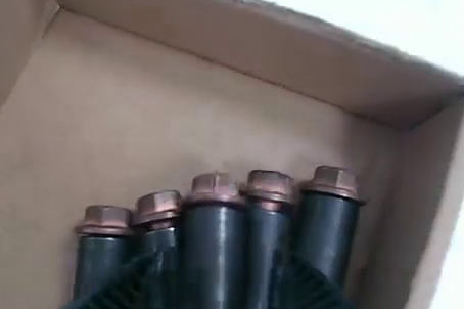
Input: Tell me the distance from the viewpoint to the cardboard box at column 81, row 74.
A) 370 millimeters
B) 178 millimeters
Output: B) 178 millimeters
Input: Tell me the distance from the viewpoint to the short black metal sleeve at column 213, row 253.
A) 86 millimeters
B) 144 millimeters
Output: B) 144 millimeters
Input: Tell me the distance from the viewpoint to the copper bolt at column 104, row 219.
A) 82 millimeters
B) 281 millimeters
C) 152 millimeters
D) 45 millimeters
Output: C) 152 millimeters
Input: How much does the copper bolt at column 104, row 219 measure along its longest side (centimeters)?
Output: 1.5 centimeters
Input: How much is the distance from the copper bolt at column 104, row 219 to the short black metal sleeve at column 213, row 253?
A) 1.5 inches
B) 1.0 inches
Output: A) 1.5 inches
